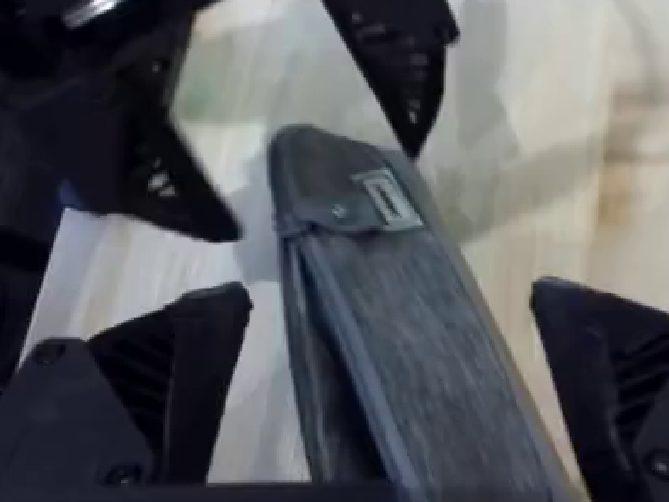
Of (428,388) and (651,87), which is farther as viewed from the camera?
(651,87)

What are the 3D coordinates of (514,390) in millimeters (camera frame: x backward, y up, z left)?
(-257, -59, -76)

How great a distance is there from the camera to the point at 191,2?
217mm

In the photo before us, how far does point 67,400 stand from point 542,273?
0.753 feet

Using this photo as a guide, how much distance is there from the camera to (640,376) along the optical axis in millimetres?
130

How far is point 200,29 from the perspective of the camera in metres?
0.446

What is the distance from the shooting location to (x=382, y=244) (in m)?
0.264

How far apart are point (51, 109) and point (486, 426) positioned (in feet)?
0.661

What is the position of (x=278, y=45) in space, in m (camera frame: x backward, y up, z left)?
(-0.411, 0.135, 0.036)

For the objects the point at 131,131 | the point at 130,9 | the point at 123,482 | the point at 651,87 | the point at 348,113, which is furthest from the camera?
the point at 348,113

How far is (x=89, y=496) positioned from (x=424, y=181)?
24.5cm

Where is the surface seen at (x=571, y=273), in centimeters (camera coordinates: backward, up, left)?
(-29.2, -1.1, -11.4)

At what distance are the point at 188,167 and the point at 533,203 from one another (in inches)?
6.61

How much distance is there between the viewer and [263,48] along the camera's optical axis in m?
0.416

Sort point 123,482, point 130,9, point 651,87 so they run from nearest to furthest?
point 123,482
point 130,9
point 651,87

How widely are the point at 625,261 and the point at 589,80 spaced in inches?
3.86

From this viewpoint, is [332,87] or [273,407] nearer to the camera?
[273,407]

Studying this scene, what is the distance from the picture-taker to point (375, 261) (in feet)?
0.837

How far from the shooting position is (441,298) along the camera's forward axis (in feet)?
0.865

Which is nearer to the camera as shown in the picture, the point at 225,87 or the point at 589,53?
the point at 589,53

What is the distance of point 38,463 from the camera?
0.384ft

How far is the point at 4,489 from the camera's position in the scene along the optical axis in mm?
113
